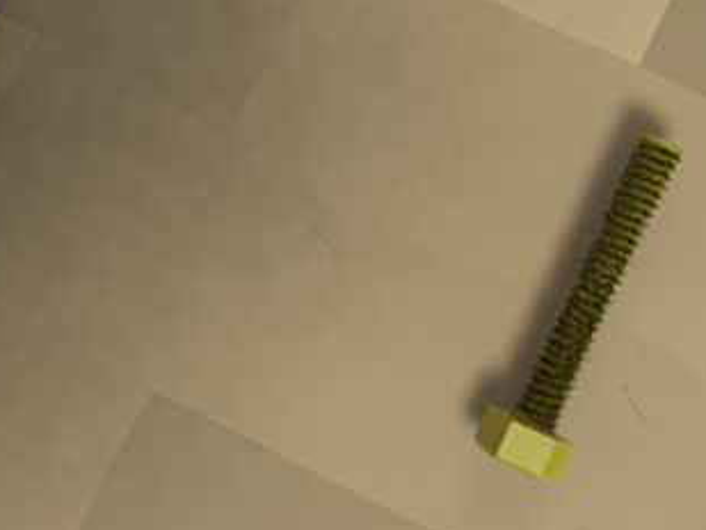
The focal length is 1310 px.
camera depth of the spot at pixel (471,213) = 26 cm
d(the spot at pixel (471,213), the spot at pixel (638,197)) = 3 cm
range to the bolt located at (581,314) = 25 cm
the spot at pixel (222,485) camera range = 27 cm
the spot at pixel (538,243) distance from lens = 26 cm
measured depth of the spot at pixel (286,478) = 27 cm
